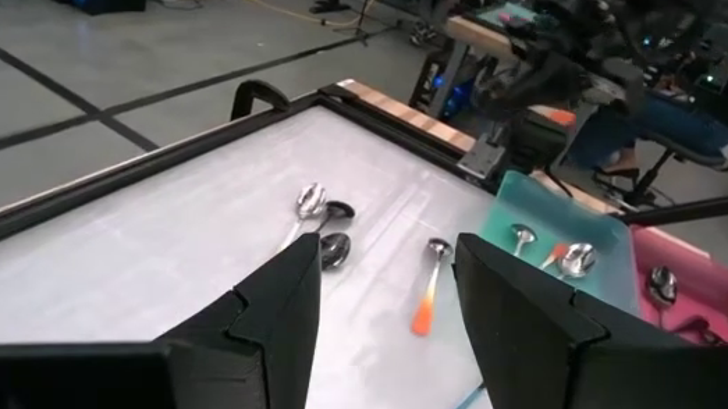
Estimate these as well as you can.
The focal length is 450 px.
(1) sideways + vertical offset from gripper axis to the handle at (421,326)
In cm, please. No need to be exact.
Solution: right: 6 and down: 25
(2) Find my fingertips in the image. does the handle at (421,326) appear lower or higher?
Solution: lower
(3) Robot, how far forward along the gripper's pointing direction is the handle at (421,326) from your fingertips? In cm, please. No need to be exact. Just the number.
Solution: 28
